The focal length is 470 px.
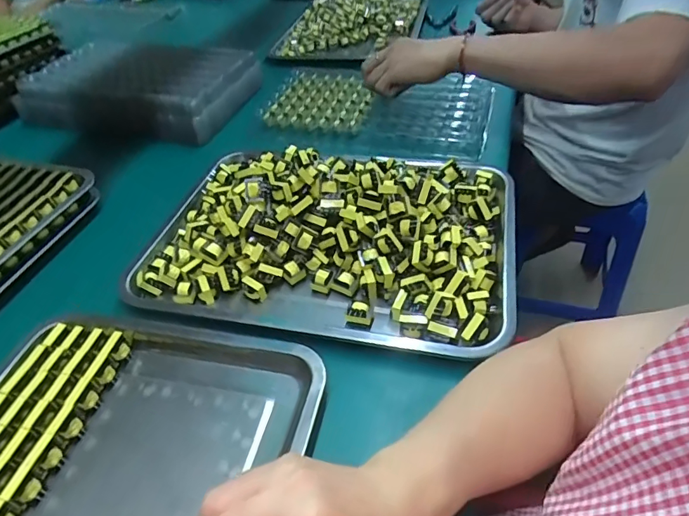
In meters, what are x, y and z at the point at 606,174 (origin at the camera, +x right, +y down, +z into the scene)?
(0.517, -0.166, 0.930)

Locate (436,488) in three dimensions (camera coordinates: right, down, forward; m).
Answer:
(0.051, 0.128, 0.262)

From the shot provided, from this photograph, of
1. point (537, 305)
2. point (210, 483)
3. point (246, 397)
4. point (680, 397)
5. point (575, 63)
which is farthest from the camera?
point (537, 305)

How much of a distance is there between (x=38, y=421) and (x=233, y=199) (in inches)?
10.29

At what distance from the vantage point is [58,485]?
364mm

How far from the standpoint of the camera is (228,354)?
0.423 metres

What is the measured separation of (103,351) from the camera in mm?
420

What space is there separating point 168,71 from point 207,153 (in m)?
0.159

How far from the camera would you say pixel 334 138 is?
70.0 centimetres

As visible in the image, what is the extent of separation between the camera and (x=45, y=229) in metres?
0.561

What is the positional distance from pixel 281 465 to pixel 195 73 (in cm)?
65.9

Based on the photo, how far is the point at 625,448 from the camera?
0.239m

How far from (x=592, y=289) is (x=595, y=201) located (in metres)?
0.512

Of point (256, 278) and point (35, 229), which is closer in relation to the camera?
point (256, 278)

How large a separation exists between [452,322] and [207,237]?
273 millimetres

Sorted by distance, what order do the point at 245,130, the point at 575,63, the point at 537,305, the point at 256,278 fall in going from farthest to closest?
the point at 537,305 → the point at 245,130 → the point at 575,63 → the point at 256,278

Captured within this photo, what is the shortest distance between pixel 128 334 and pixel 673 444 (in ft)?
1.369

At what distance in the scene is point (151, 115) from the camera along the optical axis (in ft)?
2.352

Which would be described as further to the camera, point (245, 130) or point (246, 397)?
point (245, 130)

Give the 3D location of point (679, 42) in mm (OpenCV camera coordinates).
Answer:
(457, -294, 644)

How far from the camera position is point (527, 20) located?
89.4cm

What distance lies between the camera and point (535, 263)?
1400 millimetres
